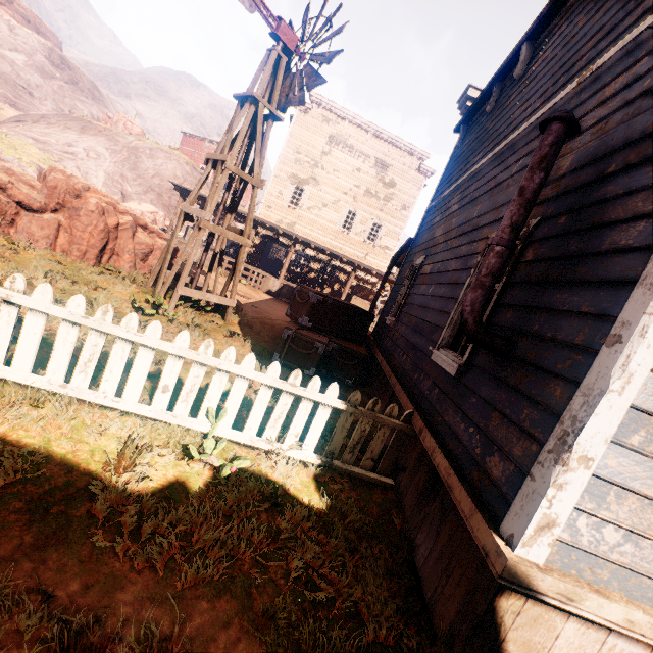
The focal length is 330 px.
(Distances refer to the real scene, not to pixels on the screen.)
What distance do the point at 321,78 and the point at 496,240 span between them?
7.52 meters

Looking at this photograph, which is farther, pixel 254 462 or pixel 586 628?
pixel 254 462

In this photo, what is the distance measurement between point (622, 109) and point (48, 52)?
81.2 m

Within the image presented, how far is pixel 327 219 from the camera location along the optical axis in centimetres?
2305

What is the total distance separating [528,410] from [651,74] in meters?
2.65

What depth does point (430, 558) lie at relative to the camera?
282cm

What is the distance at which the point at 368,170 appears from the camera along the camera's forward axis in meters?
22.8

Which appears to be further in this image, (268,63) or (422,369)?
(268,63)

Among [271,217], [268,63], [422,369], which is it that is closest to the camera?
[422,369]

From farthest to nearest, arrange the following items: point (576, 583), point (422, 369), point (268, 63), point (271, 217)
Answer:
point (271, 217) → point (268, 63) → point (422, 369) → point (576, 583)

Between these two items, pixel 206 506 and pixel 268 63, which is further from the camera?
pixel 268 63

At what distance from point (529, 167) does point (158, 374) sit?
16.1ft

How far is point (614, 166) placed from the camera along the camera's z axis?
2383mm

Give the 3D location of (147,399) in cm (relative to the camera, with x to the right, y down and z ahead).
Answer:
(-208, 85, 379)

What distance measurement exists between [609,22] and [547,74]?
3.82 feet

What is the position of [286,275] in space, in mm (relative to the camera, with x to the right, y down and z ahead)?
(-2891, -3623, 23422)

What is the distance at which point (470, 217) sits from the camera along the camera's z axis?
5.13 m

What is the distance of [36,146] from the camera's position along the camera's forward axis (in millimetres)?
26969

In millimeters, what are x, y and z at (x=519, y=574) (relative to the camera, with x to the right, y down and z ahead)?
(1058, 1359, 1786)

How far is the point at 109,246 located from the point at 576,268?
10419 millimetres

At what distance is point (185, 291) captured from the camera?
7637 mm

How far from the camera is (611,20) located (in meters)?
3.34

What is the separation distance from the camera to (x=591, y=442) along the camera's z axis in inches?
69.3
